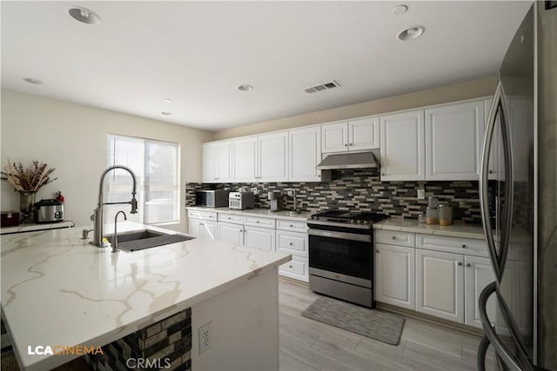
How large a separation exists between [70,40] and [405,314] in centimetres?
393

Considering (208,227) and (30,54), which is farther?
(208,227)

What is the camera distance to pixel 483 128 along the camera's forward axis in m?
2.36

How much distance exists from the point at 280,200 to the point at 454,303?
265cm

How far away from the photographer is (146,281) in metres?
1.06

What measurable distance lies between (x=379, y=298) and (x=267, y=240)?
163 cm

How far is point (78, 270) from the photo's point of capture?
1.19m

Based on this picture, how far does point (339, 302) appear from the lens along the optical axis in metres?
2.80

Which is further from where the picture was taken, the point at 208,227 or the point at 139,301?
the point at 208,227

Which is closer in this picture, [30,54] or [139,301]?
[139,301]

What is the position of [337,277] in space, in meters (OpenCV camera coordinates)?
(0.69, 1.09, 2.86)

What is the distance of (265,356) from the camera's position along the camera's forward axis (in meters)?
1.38

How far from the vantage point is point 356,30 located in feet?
5.88

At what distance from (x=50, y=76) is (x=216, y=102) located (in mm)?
1715

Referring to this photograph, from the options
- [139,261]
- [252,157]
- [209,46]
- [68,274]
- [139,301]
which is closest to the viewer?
[139,301]

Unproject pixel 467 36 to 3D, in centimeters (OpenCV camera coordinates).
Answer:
(146, -115, 186)

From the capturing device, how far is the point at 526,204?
708mm

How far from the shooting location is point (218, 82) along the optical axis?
2.70 meters

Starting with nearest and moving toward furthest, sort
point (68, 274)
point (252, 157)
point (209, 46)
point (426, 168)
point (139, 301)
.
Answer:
point (139, 301) < point (68, 274) < point (209, 46) < point (426, 168) < point (252, 157)

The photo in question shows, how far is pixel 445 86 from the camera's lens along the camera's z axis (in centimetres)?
283

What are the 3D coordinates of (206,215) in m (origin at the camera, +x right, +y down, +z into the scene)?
(-1.31, 0.56, 4.41)

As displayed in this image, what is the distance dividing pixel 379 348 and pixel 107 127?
4438 mm

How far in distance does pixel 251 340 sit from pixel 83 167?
3.56 m
